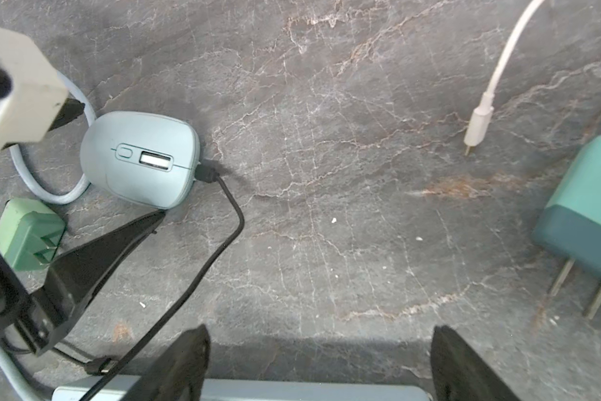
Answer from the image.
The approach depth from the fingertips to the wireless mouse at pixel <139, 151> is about 12.7 centimetres.
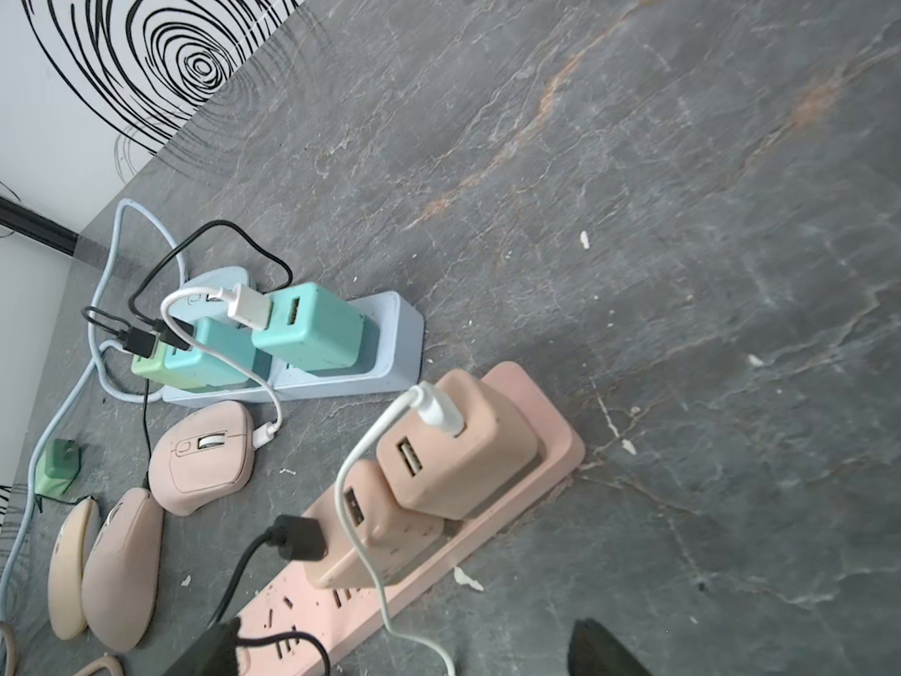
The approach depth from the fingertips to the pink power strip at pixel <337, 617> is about 6.9 centimetres.
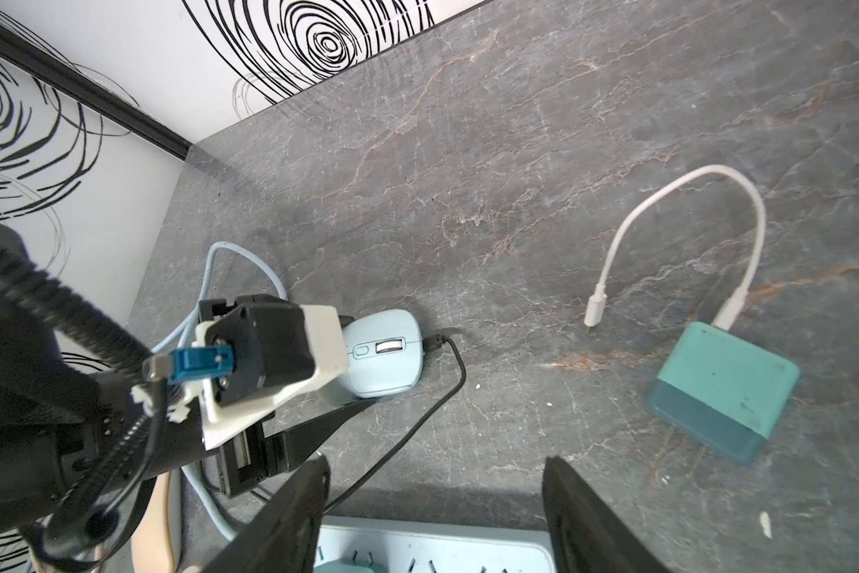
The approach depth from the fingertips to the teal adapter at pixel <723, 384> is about 4.8 centimetres.
